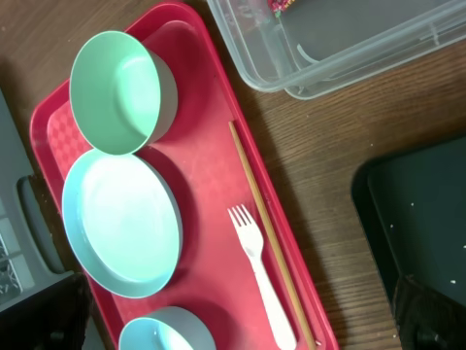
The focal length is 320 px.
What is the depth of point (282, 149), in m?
0.294
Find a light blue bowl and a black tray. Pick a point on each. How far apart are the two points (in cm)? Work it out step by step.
Light blue bowl: at (177, 330), depth ≈ 33.2 cm
Black tray: at (437, 188), depth ≈ 24.4 cm
Offset across the image ≈ 26.9 cm
Depth offset = 33.2 - 24.4 = 8.8 cm
Distance = √(offset across the image² + depth offset²) = √(26.9² + 8.8²) = 28.3 cm
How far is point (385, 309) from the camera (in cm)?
27.8
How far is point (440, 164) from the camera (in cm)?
24.0
